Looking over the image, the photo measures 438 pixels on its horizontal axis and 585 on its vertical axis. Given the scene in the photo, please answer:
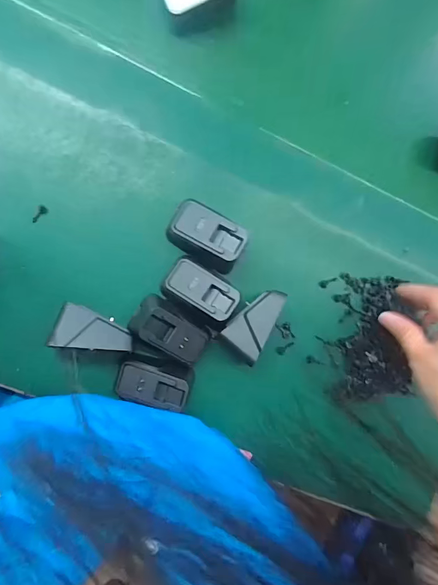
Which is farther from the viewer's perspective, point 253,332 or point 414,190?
point 414,190

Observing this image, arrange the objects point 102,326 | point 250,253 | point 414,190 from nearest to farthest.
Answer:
point 102,326 → point 250,253 → point 414,190

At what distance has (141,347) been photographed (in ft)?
1.111

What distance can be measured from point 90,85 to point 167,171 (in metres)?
0.096

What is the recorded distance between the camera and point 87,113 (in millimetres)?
332

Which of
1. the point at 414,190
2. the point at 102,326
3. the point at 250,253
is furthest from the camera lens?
the point at 414,190

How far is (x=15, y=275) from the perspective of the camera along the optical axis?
317mm

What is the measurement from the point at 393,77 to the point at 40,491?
0.520 metres

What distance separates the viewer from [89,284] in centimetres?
33.4

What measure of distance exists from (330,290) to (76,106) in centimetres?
27.9

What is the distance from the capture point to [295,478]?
0.383 meters

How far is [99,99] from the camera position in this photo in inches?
13.23

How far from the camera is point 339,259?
0.374m

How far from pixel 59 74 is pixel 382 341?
0.375m

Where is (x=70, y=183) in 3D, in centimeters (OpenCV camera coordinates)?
(-12.8, -9.1, 32.8)

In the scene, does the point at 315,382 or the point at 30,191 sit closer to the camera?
the point at 30,191

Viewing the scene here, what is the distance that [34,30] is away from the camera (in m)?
0.327

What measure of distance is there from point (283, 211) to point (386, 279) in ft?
0.407

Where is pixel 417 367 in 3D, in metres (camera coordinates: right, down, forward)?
(0.163, 0.064, 0.325)

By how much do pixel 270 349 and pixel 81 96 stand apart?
28.0 cm

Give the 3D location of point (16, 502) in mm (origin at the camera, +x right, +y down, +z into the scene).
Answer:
(-99, 103, 174)

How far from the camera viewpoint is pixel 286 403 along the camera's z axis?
0.382m
